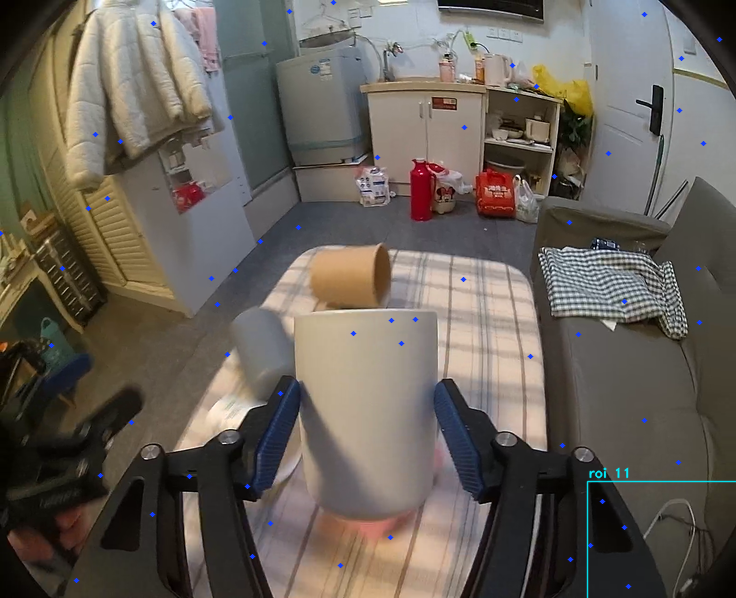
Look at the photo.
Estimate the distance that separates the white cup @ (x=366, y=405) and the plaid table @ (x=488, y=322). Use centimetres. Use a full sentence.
The plaid table @ (x=488, y=322) lies at a distance from the white cup @ (x=366, y=405) of about 29.6 cm.
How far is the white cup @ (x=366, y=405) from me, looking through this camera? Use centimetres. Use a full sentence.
In this image, the depth of the white cup @ (x=366, y=405) is roughly 9.9 cm.
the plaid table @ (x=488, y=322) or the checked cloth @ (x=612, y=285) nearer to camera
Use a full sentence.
Between the plaid table @ (x=488, y=322) and the checked cloth @ (x=612, y=285), the one closer to the camera is the plaid table.
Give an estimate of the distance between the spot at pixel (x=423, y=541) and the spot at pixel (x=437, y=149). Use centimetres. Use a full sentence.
The distance from the spot at pixel (x=423, y=541) to the spot at pixel (x=437, y=149) is 183.9 cm.
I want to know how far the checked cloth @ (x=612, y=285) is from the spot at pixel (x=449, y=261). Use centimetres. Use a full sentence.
Between the checked cloth @ (x=612, y=285) and the spot at pixel (x=449, y=261), the distance is 57.8 cm.
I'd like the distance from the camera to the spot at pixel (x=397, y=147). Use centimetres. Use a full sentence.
The scene depth at the spot at pixel (x=397, y=147) is 160.0 cm.
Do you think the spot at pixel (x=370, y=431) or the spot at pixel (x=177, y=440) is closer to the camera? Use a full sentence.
Looking at the spot at pixel (x=370, y=431) and the spot at pixel (x=177, y=440), the camera sits closer to the spot at pixel (x=370, y=431).
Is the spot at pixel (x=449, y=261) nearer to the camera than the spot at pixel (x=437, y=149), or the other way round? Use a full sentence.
Looking at the spot at pixel (x=437, y=149) and the spot at pixel (x=449, y=261), what sits nearer the lens is the spot at pixel (x=449, y=261).
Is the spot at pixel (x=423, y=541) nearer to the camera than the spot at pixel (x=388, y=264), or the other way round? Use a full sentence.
Between the spot at pixel (x=388, y=264) and the spot at pixel (x=423, y=541), the lens is nearest to the spot at pixel (x=423, y=541).
